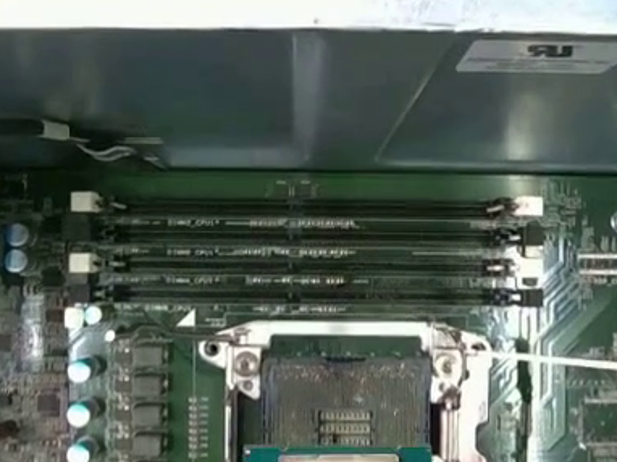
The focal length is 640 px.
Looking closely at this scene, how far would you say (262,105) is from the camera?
0.16m

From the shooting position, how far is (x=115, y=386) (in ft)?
0.73

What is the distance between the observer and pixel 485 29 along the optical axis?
8.2cm

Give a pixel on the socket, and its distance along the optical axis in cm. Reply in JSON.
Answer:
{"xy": [336, 388], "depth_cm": 22.1}

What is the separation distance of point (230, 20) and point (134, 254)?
0.510 feet

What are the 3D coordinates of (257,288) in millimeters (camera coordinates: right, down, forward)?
(-18, 20, 225)

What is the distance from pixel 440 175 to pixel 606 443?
0.371ft

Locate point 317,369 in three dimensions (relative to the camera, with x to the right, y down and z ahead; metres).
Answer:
(0.003, 0.048, 0.221)

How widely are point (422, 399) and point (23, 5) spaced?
181 millimetres

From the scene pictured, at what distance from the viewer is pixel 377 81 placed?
0.14m

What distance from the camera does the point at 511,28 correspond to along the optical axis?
8.2cm

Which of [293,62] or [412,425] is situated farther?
[412,425]

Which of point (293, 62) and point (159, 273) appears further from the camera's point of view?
point (159, 273)

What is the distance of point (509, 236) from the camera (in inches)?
8.63

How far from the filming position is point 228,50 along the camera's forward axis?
0.12m

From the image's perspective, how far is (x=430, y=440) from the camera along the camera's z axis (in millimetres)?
219

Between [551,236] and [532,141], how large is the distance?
0.174 ft
